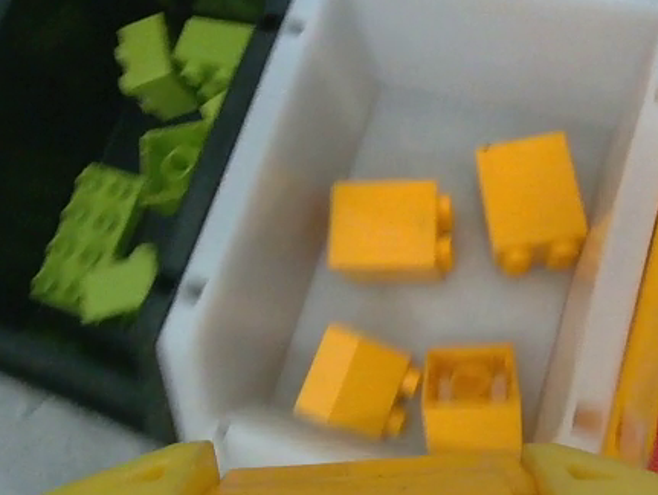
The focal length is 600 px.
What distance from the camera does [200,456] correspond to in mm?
87

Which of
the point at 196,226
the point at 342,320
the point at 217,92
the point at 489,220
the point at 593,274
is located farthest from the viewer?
the point at 217,92

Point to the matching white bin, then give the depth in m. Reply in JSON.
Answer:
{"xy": [483, 51], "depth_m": 0.208}

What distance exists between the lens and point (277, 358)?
0.762 ft

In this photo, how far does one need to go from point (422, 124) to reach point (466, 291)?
0.242 ft

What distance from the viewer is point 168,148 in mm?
259

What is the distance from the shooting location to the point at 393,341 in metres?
0.232

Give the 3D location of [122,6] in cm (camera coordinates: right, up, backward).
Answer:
(-8.8, 10.3, -25.8)

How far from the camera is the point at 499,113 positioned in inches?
9.56

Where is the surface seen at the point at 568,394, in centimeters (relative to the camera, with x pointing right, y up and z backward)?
(5.9, -3.6, -14.3)

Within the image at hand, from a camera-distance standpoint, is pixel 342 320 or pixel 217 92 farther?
pixel 217 92

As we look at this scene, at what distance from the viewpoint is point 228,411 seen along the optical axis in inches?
7.93

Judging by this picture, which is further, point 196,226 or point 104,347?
point 104,347

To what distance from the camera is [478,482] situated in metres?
0.073

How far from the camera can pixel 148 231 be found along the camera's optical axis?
272 mm

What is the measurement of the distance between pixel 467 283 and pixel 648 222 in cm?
9.0

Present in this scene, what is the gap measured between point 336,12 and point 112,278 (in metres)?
0.131

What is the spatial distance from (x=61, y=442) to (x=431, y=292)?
171 millimetres
